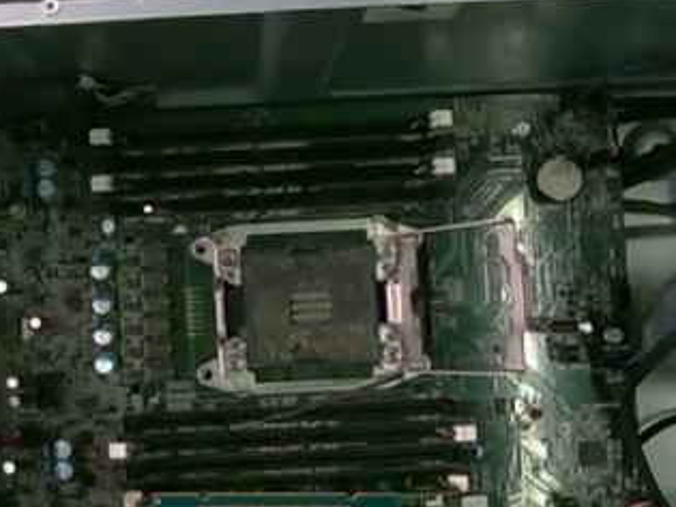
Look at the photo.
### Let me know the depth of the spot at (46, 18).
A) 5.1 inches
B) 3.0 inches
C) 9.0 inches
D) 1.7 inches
C)

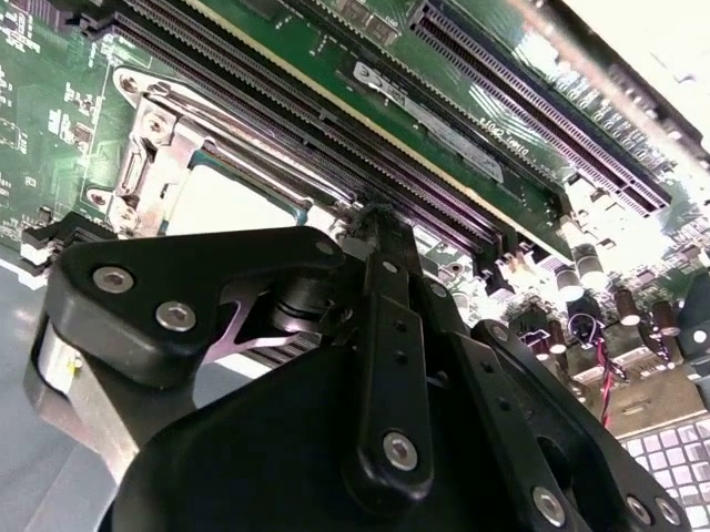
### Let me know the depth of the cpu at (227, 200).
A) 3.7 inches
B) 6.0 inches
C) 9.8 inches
B)

